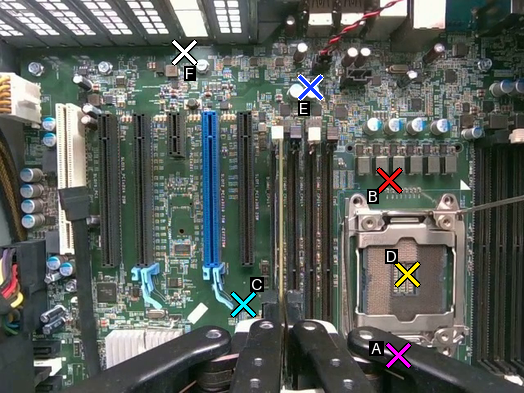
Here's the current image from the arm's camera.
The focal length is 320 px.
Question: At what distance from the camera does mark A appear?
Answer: ~3.5 inches

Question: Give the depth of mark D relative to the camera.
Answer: ~7.8 inches

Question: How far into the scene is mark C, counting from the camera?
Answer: ~7.9 inches

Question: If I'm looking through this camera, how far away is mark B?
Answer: ~7.8 inches

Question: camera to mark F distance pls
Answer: ~7.7 inches

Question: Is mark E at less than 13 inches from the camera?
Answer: yes

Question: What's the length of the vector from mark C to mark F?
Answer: ~6.3 inches

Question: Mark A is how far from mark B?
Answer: ~5.1 inches

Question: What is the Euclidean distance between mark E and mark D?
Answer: ~5.1 inches

